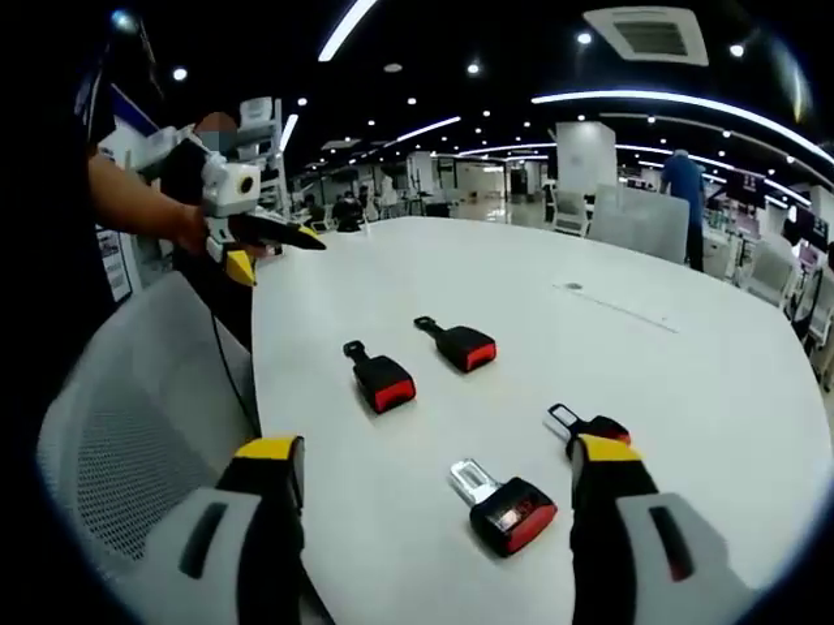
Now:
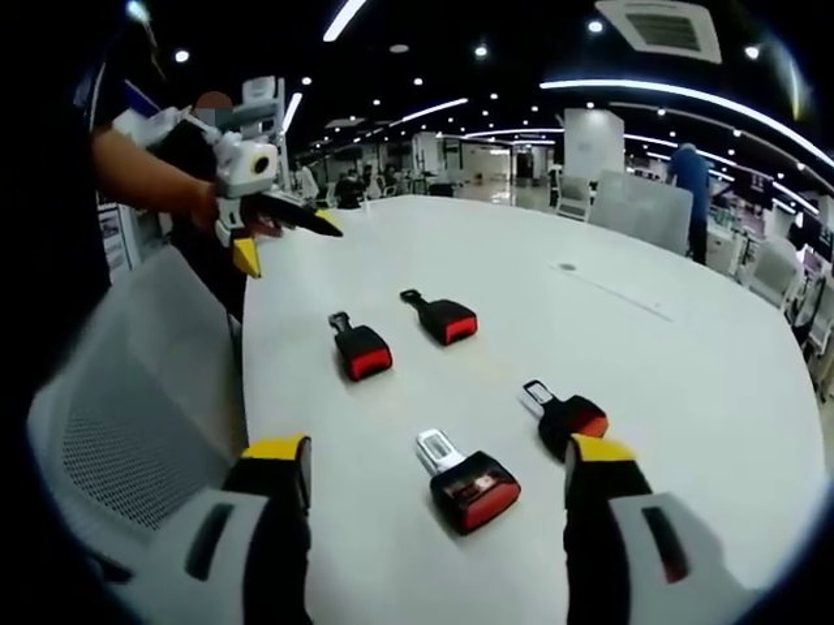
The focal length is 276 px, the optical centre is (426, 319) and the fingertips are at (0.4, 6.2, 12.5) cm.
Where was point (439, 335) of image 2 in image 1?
[459, 362]
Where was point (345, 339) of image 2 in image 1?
[365, 370]
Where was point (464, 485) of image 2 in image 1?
[505, 511]
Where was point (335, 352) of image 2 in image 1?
[355, 383]
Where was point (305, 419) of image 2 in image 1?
[331, 454]
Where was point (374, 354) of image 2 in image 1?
[398, 386]
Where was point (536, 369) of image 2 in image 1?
[555, 390]
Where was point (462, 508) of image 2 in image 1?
[505, 534]
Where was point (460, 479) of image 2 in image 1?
[500, 506]
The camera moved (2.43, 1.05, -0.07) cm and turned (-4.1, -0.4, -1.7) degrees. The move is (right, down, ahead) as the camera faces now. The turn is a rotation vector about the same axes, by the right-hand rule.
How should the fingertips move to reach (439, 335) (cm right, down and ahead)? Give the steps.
Match in image 1: (459, 362)
Lens distortion: small
Without the rotation = (459, 362) rotated by (4.1, 0.4, 1.7) degrees = (460, 343)
Disparity in x = 460 - 439 = 21 px
Pixels from centre = 460 - 426 = 34 px
Depth = (focal length × move right - pixels from centre × move ahead) / disparity = (276 × 2.43 - 34 × (-0.07)) / 21 = (670.68 - (-2.38)) / 21 = 673.06 / 21 = 32.1 cm
Right of the camera = (x - centre x) × depth / focal length = (439 - 426) × 32.1 / 276 = 1.5 cm
Down from the camera = (y - centre y) × depth / focal length = (335 - 319) × 32.1 / 276 = 1.9 cm
From the fingertips = (right, down, depth) - fingertips = (1.5, 1.9, 32.1) - (0.4, 6.2, 12.5) = (1.1, -4.3, 19.6) cm
Between the fingers? no
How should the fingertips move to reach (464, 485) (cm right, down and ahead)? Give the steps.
Match in image 1: (505, 511)
Lens distortion: too large to triangulate
Depth by eye ≈ 14.9 cm
Right of the camera ≈ 2.4 cm
Down from the camera ≈ 10.4 cm
From the fingertips = (right, down, depth) - fingertips = (2.4, 10.4, 14.9) - (0.4, 6.2, 12.5) = (2.0, 4.2, 2.4) cm
Between the fingers? no
